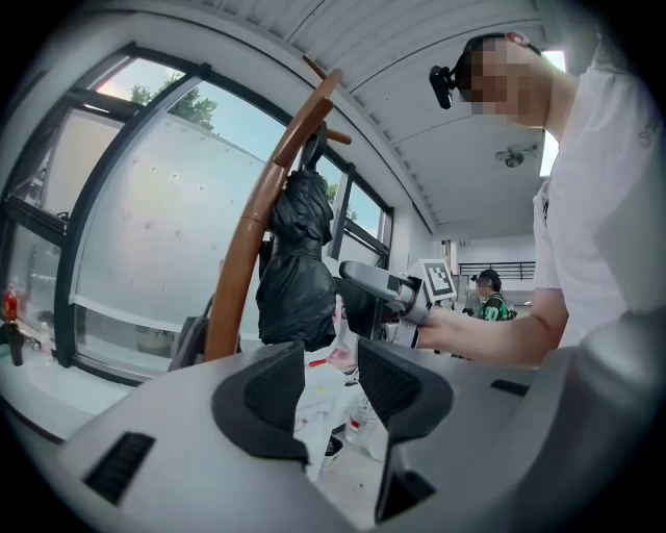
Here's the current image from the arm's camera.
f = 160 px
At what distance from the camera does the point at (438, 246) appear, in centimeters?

328.5 cm.

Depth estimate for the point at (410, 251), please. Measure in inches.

74.3 in.

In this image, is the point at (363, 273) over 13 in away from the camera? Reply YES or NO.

NO.

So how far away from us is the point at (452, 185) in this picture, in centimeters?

174.5 cm.

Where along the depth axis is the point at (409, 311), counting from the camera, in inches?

7.5 in.

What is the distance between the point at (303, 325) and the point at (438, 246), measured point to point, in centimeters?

402.9 cm.

